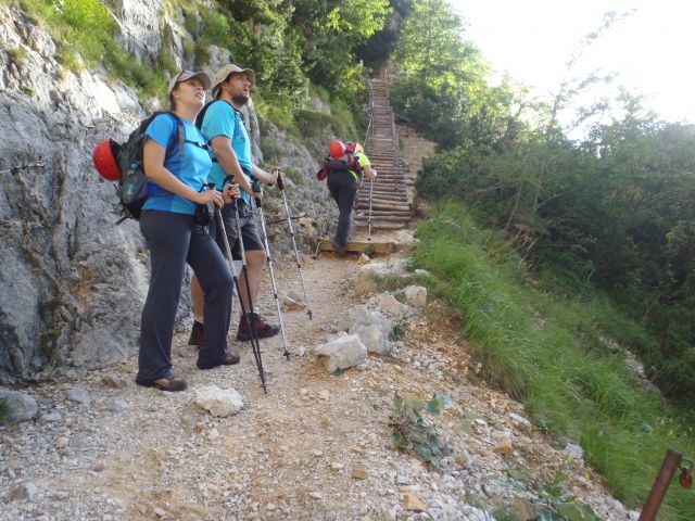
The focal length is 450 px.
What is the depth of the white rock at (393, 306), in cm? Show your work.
Edge pixels: (378, 299), (409, 312)
Actual span: about 39.9 cm
Apparent span = sqrt((409 - 378)^2 + (312 - 299)^2) = 34 px
Depth = focal length * actual span / apparent span = 450 * 39.9 / 34 = 528.1 cm
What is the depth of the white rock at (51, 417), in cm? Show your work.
Edge pixels: (40, 418), (62, 418)
Actual span: about 14.1 cm
Apparent span = 62 - 40 = 22 px
Depth = focal length * actual span / apparent span = 450 * 14.1 / 22 = 288.4 cm
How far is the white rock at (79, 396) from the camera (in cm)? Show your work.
Edge pixels: (67, 395), (90, 395)
Actual span: about 16.7 cm
Apparent span = 90 - 67 = 23 px
Depth = focal length * actual span / apparent span = 450 * 16.7 / 23 = 326.7 cm
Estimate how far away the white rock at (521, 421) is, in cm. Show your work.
Edge pixels: (508, 413), (530, 429)
Actual span: about 25.2 cm
Apparent span = sqrt((530 - 508)^2 + (429 - 413)^2) = 27 px
Depth = focal length * actual span / apparent span = 450 * 25.2 / 27 = 420.0 cm
